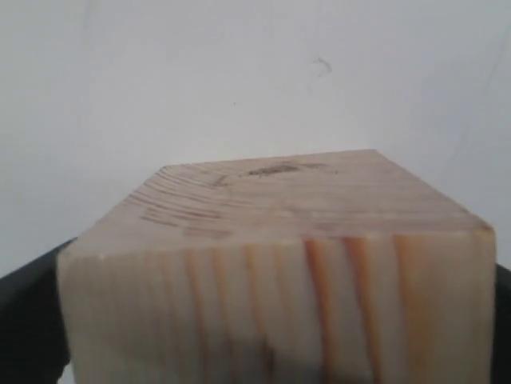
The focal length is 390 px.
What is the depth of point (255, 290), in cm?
7.3
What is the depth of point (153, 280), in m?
0.072
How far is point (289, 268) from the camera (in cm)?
7.2
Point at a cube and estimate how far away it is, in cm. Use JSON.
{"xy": [279, 265], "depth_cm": 7.2}
